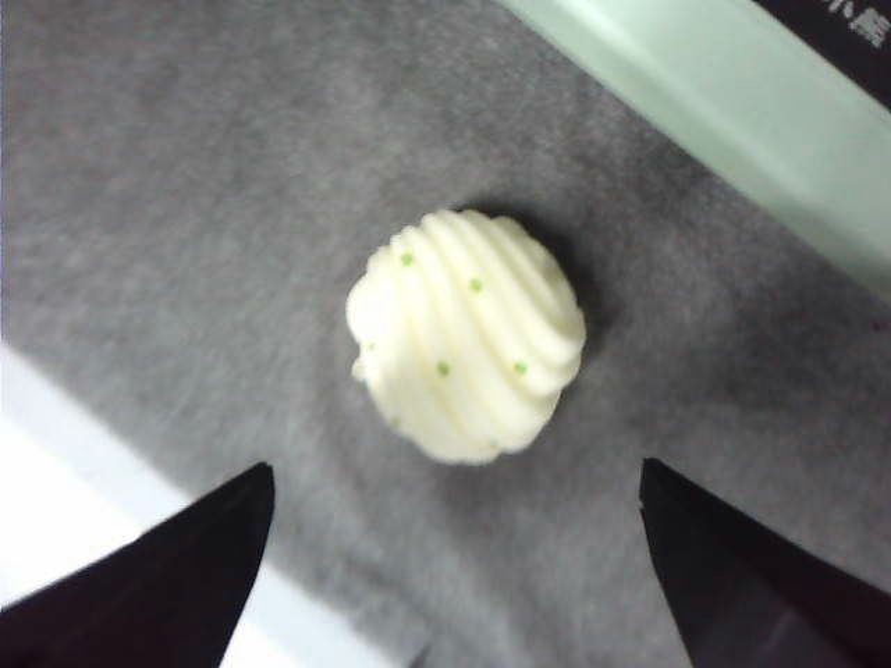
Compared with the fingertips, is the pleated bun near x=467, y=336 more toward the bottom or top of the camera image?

top

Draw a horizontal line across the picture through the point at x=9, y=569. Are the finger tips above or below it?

above

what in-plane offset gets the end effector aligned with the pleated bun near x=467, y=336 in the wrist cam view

right by 0.1 cm, then up by 2.4 cm

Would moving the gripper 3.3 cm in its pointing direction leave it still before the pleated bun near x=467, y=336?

no

